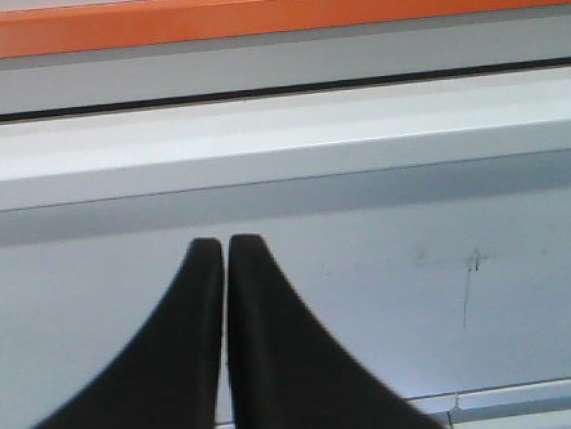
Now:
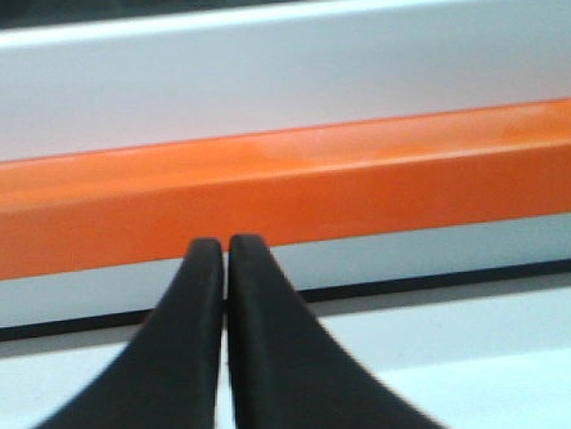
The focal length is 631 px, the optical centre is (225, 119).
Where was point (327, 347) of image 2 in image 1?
on the gripper
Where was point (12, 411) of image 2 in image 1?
[110, 125]
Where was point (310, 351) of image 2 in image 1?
on the gripper
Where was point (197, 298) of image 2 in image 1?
on the gripper
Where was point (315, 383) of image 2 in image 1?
on the gripper
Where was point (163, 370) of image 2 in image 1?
on the gripper
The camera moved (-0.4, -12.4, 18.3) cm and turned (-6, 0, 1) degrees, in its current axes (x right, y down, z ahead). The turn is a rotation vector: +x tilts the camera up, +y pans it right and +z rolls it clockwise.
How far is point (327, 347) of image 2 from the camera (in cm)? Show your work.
Match in image 1: it moves with the camera, so can't triangulate
Depth ≈ 8.0 cm
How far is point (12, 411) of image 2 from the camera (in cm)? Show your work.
Match in image 1: (110, 125)
Lens distortion: small
With the camera's turn undone = (110, 125) rotated by (6, 0, -1) degrees = (109, 61)
Parallax in y = 61 − 411 = -350 px
Pixels from centre = 61 − 119 = -58 px
Depth = (focal length × move down − pixels from centre × move ahead) ÷ parallax = (631 × (-12.4) − (-58) × 18.3) ÷ (-350) = (-7824.4 − (-1061.4)) ÷ (-350) = -6763 ÷ (-350) = 19.3 cm
